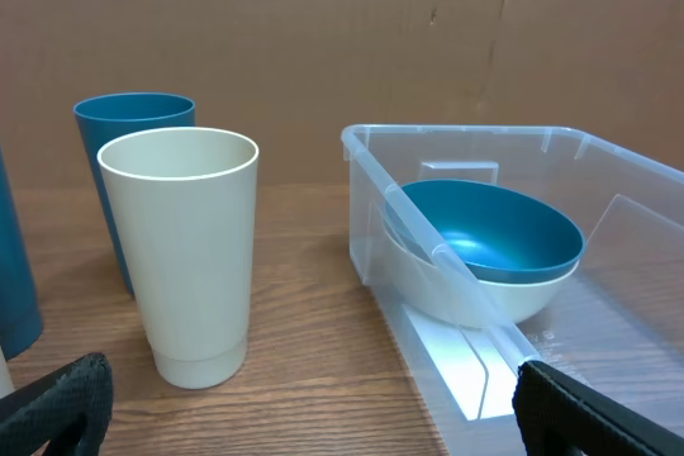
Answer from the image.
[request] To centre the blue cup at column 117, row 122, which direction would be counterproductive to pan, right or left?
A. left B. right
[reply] B.
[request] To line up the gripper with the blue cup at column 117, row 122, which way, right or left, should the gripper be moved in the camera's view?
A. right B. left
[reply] B.
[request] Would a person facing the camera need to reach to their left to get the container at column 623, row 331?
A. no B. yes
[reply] B.
